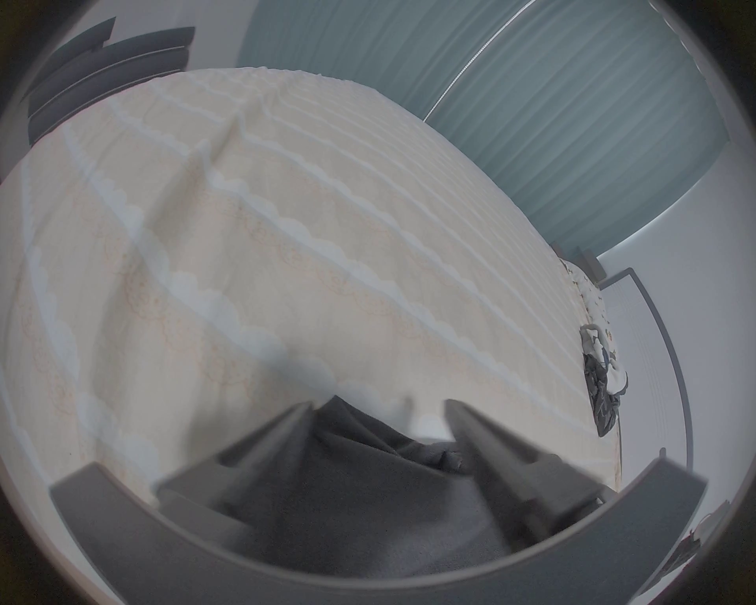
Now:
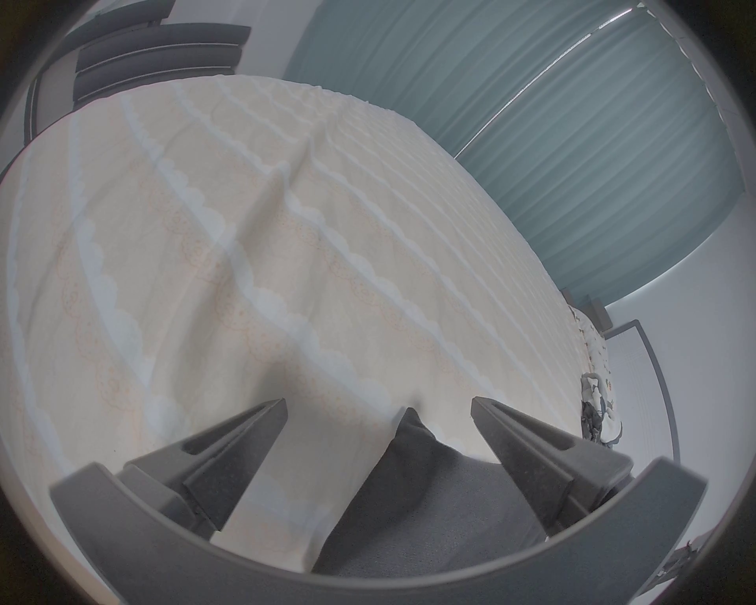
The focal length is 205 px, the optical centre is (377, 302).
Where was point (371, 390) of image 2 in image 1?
[306, 367]
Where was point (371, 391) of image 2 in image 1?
[307, 368]
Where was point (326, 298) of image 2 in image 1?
[247, 270]
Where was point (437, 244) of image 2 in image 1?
[396, 198]
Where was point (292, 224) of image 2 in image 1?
[212, 200]
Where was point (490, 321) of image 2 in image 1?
[467, 276]
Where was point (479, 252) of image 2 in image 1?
[451, 205]
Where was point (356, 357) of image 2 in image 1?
[285, 331]
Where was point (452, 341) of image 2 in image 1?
[418, 301]
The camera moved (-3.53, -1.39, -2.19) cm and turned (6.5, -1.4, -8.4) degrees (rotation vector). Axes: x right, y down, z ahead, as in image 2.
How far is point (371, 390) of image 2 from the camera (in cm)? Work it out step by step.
Same point in image 1: (306, 367)
Lens distortion: small
Corrected for the turn = (306, 367) rotated by (-6.5, 1.4, 8.4) degrees = (298, 382)
Shift in x = 298 − 371 = -73 px
Pixels from centre = 298 − 377 = -79 px
Depth = (focal length × move right − pixels from centre × move ahead) / shift = (205 × (-3.53) − (-79) × (-2.19)) / (-73) = (-723.65 − 173.01) / (-73) = -896.66 / (-73) = 12.3 cm
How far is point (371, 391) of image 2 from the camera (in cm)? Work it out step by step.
Same point in image 1: (307, 368)
Lens distortion: small
Corrected for the turn = (307, 368) rotated by (-6.5, 1.4, 8.4) degrees = (299, 383)
Shift in x = 299 − 371 = -72 px
Pixels from centre = 299 − 377 = -78 px
Depth = (focal length × move right − pixels from centre × move ahead) / shift = (205 × (-3.53) − (-78) × (-2.19)) / (-72) = (-723.65 − 170.82) / (-72) = -894.47 / (-72) = 12.4 cm
